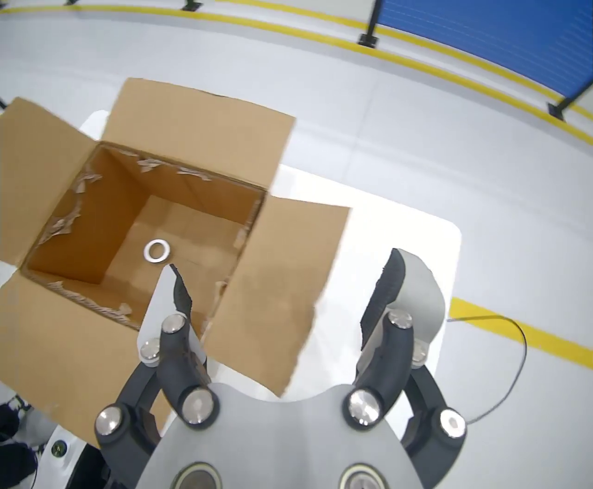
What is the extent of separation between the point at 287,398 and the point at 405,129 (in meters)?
1.612

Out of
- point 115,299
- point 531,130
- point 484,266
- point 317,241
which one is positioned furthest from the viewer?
point 531,130

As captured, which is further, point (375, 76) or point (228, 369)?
point (375, 76)

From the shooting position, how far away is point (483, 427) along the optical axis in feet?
2.788

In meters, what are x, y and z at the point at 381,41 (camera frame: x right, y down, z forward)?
(0.701, -1.561, 1.611)

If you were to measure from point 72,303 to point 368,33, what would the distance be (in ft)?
7.360

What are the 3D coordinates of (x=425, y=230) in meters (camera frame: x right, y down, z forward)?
(0.296, -0.030, 0.490)

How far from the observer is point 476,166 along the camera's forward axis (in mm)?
1323

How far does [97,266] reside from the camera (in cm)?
42.8

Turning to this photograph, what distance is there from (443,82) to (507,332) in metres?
1.708

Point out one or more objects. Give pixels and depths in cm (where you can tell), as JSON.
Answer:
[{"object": "box", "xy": [195, 134], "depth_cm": 34.4}, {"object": "ring", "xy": [156, 250]}]

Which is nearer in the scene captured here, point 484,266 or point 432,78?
point 484,266

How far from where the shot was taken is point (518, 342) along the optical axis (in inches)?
37.50

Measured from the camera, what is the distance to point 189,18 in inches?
68.35

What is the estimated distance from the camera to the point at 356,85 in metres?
1.527

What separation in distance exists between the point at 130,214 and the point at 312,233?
0.410 metres

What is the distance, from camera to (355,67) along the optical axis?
1.587m

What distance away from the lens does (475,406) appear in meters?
0.877
